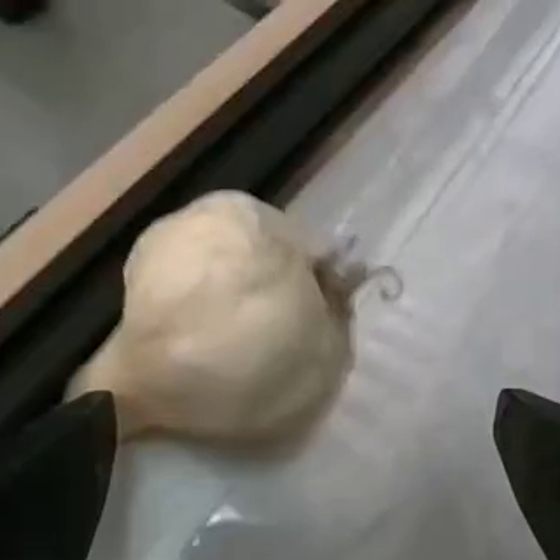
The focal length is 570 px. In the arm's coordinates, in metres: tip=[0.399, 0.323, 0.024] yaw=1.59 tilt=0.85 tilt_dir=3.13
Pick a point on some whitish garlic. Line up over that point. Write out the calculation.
Whitish garlic: at (221, 324)
Spot straight below the gripper: (306, 420)
Error right in the picture ≈ -0.016 m
Error up in the picture ≈ 0.006 m
Picture right, in the arm's axes = (cos(yaw), sin(yaw)) = (cos(1.59), sin(1.59)) = (-0.019, 1.000)
Picture up, in the arm's axes = (-sin(yaw), cos(yaw)) = (-1.000, -0.019)
Move = error right × picture right + error up × picture up = -0.016 × (-0.019, 1.000) + 0.006 × (-1.000, -0.019) = (-0.006, -0.016) m
Target = tip + move = (0.399, 0.323) + (-0.006, -0.016) = (0.393, 0.307) m
Length of the move = √((-0.006)² + (-0.016)²) = 0.017 m
Lined up before the move (within 0.02 m)? 0.017 < 0.02, so yes
